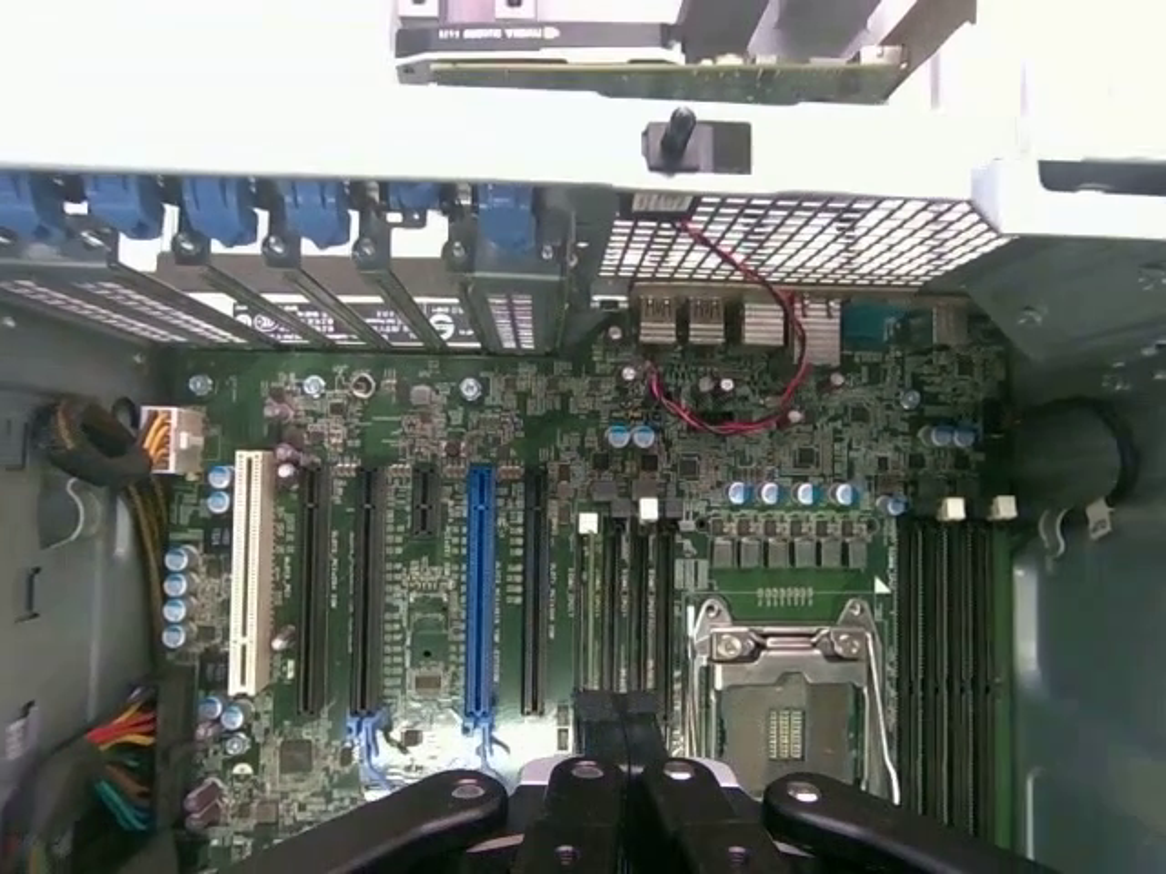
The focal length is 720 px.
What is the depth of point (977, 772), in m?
0.28
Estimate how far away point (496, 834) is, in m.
0.09
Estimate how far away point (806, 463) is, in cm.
27.9
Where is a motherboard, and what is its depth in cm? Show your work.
Position in the image: (427, 545)
Edges: (168, 607), (997, 574)
Size in pixels = √((997 − 168)² + (607 − 574)²) = 830 px
True size ≈ 31.2 cm
Depth = focal length × true size / size in pixels = 720 × 31.2 / 830 = 27.1 cm
